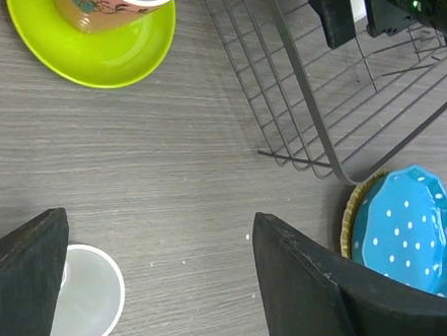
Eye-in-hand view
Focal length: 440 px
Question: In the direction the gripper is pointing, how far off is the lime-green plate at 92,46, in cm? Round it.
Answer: 24 centimeters.

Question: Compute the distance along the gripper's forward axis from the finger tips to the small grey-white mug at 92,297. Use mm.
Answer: 46 millimeters.

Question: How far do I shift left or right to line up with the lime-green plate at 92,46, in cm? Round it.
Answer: Left 6 centimeters.

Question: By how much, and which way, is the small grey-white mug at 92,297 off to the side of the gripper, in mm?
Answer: Left 49 millimeters.

